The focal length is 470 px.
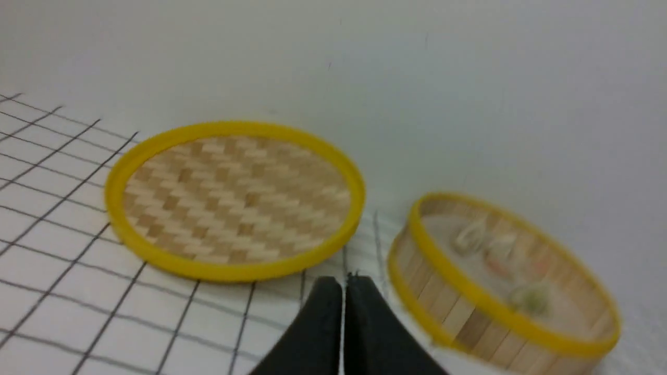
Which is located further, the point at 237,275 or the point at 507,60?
the point at 507,60

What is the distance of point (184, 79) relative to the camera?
557mm

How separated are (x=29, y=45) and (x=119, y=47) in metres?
0.098

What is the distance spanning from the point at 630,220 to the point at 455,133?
297 millimetres

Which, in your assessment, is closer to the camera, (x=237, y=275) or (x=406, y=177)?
(x=237, y=275)

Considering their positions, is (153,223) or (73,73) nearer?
(153,223)

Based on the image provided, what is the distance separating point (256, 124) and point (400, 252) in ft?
0.746

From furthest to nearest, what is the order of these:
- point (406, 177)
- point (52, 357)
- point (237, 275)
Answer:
point (406, 177)
point (237, 275)
point (52, 357)

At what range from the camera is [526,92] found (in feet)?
1.907

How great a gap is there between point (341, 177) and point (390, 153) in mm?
114

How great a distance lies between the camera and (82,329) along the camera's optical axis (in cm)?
31.5

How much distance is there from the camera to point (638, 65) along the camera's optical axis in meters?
0.571

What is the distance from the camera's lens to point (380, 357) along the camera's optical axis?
0.078 meters

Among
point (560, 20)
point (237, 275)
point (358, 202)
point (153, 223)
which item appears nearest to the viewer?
point (237, 275)

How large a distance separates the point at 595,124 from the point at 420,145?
8.78 inches

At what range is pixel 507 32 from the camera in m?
0.547

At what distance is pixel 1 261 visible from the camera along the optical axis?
333 mm

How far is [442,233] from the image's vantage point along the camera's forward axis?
0.597 meters

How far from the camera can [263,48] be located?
54.5cm

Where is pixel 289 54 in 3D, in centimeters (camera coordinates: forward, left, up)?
(55.0, 5.4, 16.3)

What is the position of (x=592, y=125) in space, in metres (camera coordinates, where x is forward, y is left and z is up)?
(0.605, -0.328, 0.087)

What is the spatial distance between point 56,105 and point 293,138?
0.279 m

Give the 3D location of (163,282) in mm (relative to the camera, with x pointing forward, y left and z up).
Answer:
(383, 140, -72)
